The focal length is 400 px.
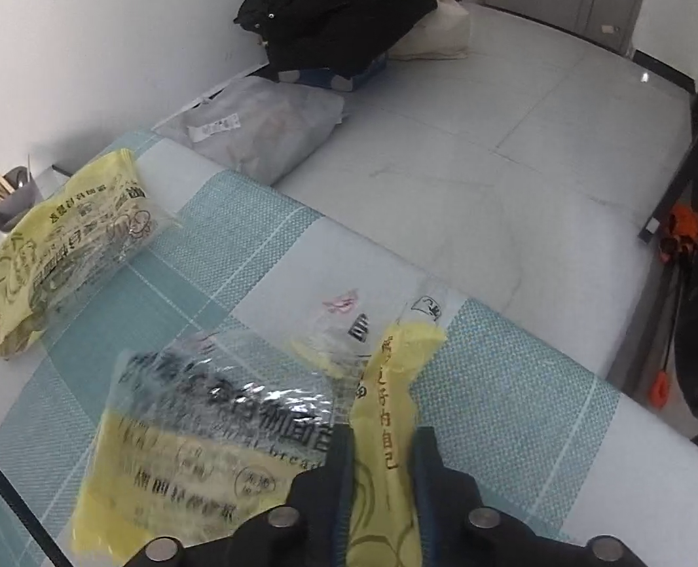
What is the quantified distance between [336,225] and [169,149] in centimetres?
13.9

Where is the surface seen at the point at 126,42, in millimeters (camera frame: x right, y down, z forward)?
(-533, -583, 725)

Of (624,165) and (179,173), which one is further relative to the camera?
(624,165)

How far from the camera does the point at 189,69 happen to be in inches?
36.03

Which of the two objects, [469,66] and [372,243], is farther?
[469,66]

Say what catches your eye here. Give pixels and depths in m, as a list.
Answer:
- grey plastic bag (270,122): 0.796 m
- table (257,247): 0.178 m
- black jacket (342,4): 0.746 m
- yellow bread wrapper (385,469): 0.095 m

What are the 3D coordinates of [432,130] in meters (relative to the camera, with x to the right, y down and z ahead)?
(0.202, -0.392, 0.960)

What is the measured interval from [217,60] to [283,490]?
1.159 metres

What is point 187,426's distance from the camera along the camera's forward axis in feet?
0.373

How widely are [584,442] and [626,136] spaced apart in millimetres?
1263

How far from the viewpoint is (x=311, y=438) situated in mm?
108

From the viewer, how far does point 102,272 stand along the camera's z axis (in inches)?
6.79

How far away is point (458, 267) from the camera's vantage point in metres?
0.703

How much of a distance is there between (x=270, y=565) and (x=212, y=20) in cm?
117.2

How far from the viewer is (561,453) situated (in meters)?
0.115

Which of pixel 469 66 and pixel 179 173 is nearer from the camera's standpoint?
pixel 179 173

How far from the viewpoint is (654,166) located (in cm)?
89.1

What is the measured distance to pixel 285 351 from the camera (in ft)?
0.450
